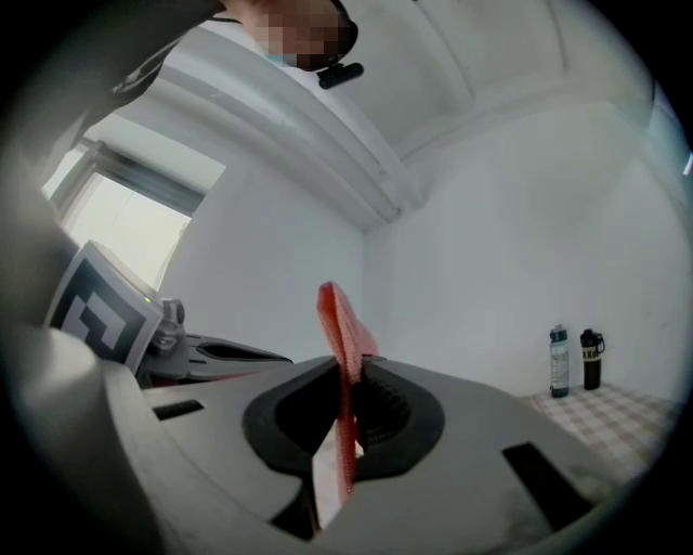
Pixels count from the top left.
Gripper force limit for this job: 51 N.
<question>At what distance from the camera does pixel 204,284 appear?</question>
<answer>The estimated depth of pixel 204,284 from the camera is 50.2cm.</answer>
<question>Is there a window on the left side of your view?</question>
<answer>Yes, there is a bright window on the left.</answer>
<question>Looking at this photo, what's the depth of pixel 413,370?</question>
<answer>From where the picture was taken, pixel 413,370 is about 7.7cm away.</answer>
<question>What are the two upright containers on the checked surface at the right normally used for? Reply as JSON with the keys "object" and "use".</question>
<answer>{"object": "bottles", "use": "holding drinks"}</answer>
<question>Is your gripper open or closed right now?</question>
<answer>Closed on a pinkish-red fabric item.</answer>
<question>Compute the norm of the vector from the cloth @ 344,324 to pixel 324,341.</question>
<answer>Between the cloth @ 344,324 and pixel 324,341, the distance is 81.8cm.</answer>
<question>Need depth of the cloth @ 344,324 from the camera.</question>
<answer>From the viewpoint of this photo, the cloth @ 344,324 is 10.3cm away.</answer>
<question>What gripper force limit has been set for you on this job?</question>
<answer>The gripper force limit is 51 N.</answer>
